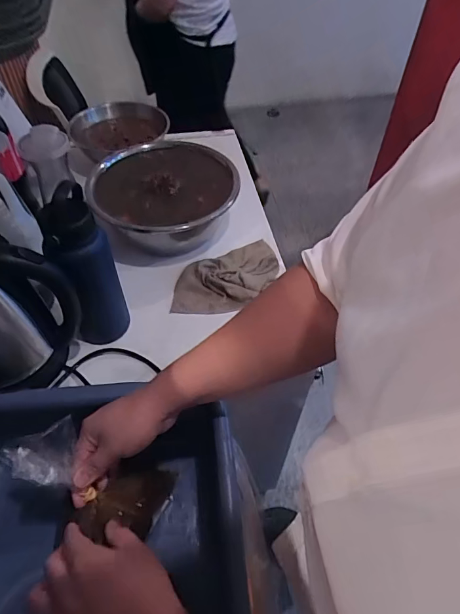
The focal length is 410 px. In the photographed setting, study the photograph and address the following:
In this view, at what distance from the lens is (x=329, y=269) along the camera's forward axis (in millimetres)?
392

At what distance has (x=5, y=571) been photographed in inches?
21.64

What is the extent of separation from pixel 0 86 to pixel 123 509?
2.857 ft

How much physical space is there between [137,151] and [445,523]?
0.846 meters

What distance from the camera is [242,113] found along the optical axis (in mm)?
2588

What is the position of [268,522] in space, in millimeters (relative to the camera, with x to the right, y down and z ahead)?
(111, 615, 1186)

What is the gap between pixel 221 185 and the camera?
0.782 metres

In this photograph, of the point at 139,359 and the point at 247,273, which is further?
the point at 247,273

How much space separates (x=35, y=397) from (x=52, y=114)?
855mm

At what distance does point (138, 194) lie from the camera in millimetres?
772

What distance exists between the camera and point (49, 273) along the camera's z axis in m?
0.518

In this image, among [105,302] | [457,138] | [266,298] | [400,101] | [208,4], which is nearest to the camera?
[457,138]

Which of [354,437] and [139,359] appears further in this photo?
[139,359]

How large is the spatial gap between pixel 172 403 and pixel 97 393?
13.9cm

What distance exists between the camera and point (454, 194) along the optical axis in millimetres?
200

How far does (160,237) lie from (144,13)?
95.5cm

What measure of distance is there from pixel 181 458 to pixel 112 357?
18.8 centimetres

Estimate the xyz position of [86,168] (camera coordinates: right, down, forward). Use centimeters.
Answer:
(-33.2, -32.0, 95.8)

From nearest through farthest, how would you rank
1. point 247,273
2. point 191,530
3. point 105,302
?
point 191,530 < point 105,302 < point 247,273

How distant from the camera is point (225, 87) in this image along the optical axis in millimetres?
1967

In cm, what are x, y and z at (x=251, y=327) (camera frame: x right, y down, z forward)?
(2.3, 2.1, 42.6)

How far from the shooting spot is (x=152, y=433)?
1.506ft

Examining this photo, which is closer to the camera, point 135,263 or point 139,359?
point 139,359
